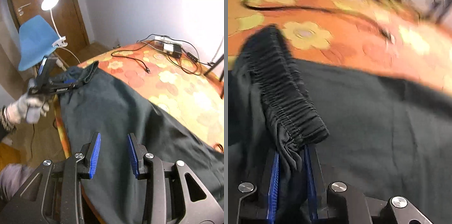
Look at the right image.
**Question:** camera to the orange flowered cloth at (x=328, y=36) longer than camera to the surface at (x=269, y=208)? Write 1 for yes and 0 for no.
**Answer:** 1

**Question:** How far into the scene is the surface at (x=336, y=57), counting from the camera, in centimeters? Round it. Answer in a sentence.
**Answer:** In this image, the depth of the surface at (x=336, y=57) is roughly 21 cm.

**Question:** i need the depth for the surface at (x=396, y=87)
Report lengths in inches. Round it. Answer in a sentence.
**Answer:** Seen from the camera, the surface at (x=396, y=87) lies at a depth of 8 in.

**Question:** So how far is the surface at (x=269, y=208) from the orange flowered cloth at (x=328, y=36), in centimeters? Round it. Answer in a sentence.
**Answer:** A straight line from the surface at (x=269, y=208) to the orange flowered cloth at (x=328, y=36) would be 21 cm long.

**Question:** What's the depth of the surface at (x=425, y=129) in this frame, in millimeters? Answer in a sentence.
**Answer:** Along the camera's viewing axis, the surface at (x=425, y=129) is 174 mm out.

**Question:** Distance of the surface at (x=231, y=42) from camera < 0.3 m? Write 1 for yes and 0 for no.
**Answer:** 1

